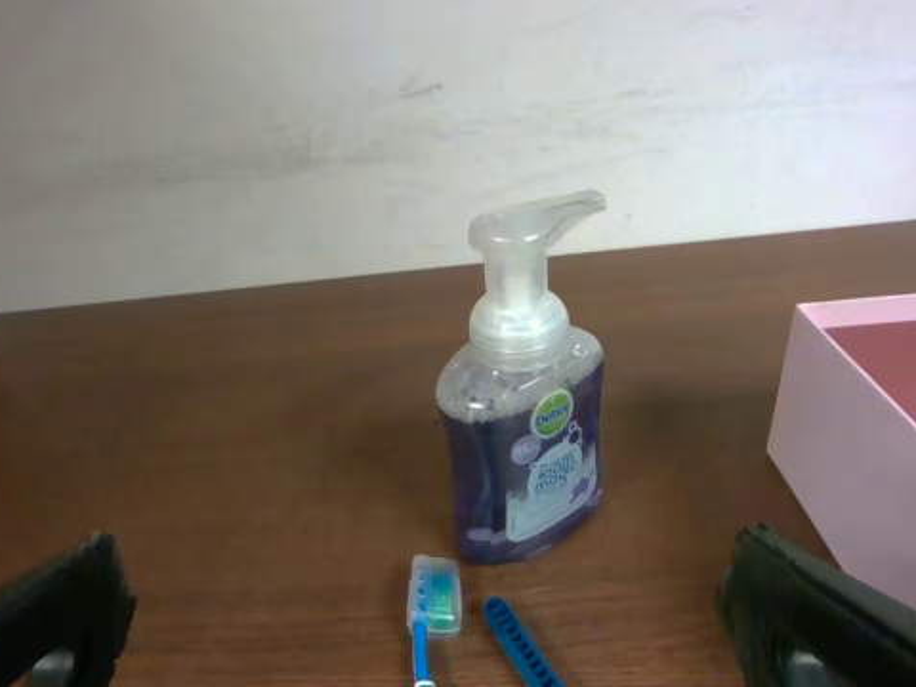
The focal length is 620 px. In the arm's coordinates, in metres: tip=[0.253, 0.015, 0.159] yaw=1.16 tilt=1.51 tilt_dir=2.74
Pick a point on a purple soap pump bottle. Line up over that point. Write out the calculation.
Purple soap pump bottle: pixel (523, 424)
Going straight down, the gripper lands: below the image
Offset right in the image ≈ 0.029 m
Offset up in the image ≈ 0.144 m
Image right, in the arm's axes = (cos(yaw), sin(yaw)) = (cos(1.16), sin(1.16)) = (0.399, 0.917)
Image up, in the arm's axes = (-sin(yaw), cos(yaw)) = (-0.917, 0.399)
Move = offset right × image right + offset up × image up = 0.029 × (0.399, 0.917) + 0.144 × (-0.917, 0.399) = (-0.120, 0.084) m
Target = tip + move = (0.253, 0.015) + (-0.120, 0.084) = (0.133, 0.099) m
Length of the move = √((-0.120)² + 0.084²) = 0.146 m
Lined up before the move (within 0.02 m)? 0.146 ≥ 0.02, so no
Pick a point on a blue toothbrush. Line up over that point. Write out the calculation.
Blue toothbrush: pixel (430, 611)
Going straight down, the gripper lands: below the image
Offset right in the image ≈ -0.019 m
Offset up in the image ≈ 0.112 m
Image right, in the arm's axes = (cos(yaw), sin(yaw)) = (cos(1.16), sin(1.16)) = (0.399, 0.917)
Image up, in the arm's axes = (-sin(yaw), cos(yaw)) = (-0.917, 0.399)
Move = offset right × image right + offset up × image up = -0.019 × (0.399, 0.917) + 0.112 × (-0.917, 0.399) = (-0.110, 0.027) m
Target = tip + move = (0.253, 0.015) + (-0.110, 0.027) = (0.143, 0.042) m
Length of the move = √((-0.110)² + 0.027²) = 0.113 m
Lined up before the move (within 0.02 m)? 0.113 ≥ 0.02, so no
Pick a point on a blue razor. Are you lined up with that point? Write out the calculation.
Blue razor: pixel (523, 642)
Going straight down, the gripper lands: below the image
Offset right in the image ≈ 0.020 m
Offset up in the image ≈ 0.097 m
Image right, in the arm's axes = (cos(yaw), sin(yaw)) = (cos(1.16), sin(1.16)) = (0.399, 0.917)
Image up, in the arm's axes = (-sin(yaw), cos(yaw)) = (-0.917, 0.399)
Move = offset right × image right + offset up × image up = 0.020 × (0.399, 0.917) + 0.097 × (-0.917, 0.399) = (-0.081, 0.057) m
Target = tip + move = (0.253, 0.015) + (-0.081, 0.057) = (0.172, 0.072) m
Length of the move = √((-0.081)² + 0.057²) = 0.099 m
Lined up (within 0.02 m)? 0.099 ≥ 0.02, so no
